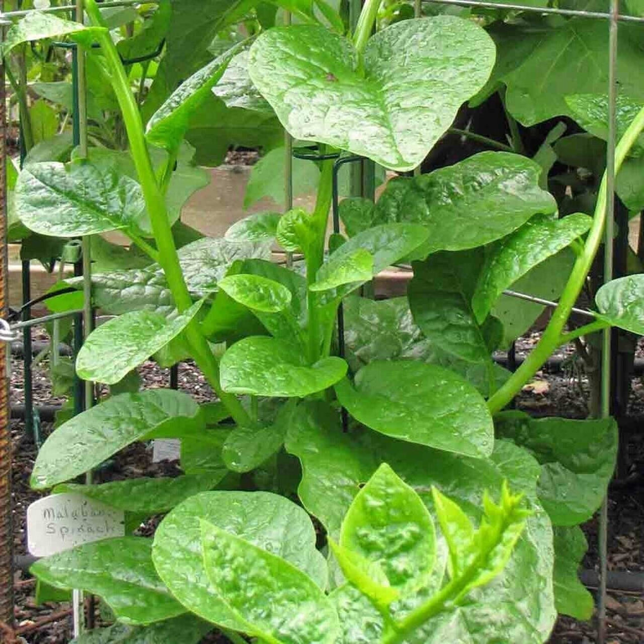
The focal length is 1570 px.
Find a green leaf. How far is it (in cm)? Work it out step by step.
Pixel: (360, 89)
Opposite edges: (258, 87), (486, 80)
Span in pixels = sqrt((486 - 258)^2 + (87 - 80)^2) = 228 px
Actual span: about 12.7 cm
Distance = focal length * actual span / span in pixels = 1570 * 12.7 / 228 = 87.5 cm
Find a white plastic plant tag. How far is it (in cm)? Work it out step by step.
Pixel: (69, 523)
Opposite edges: (27, 528), (123, 516)
Span in pixels = sqrt((123 - 27)^2 + (528 - 516)^2) = 97 px
Actual span: about 6.5 cm
Distance = focal length * actual span / span in pixels = 1570 * 6.5 / 97 = 105.2 cm
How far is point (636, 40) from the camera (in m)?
1.237
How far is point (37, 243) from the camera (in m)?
1.378
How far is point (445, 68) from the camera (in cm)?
88.2
